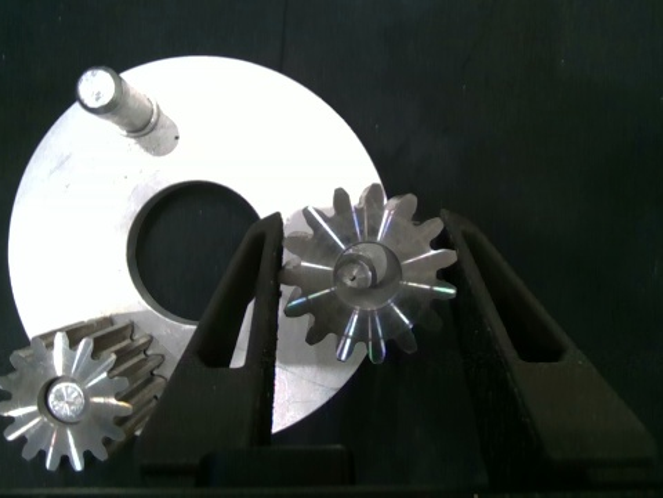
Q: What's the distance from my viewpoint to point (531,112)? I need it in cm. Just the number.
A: 15.7
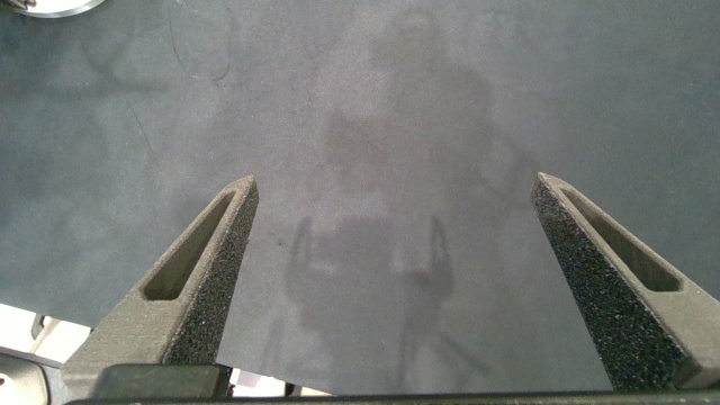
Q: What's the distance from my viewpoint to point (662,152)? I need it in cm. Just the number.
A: 30.0
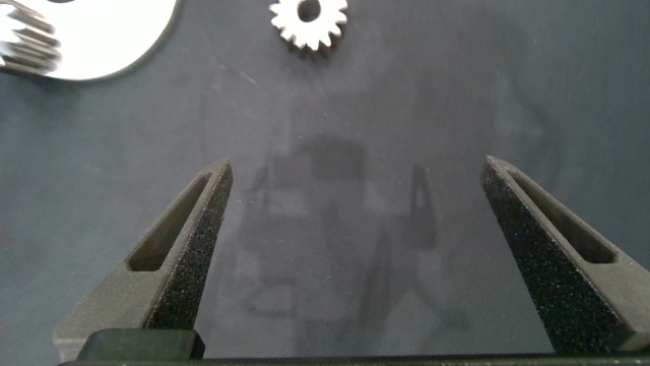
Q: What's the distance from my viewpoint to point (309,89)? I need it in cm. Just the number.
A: 21.3
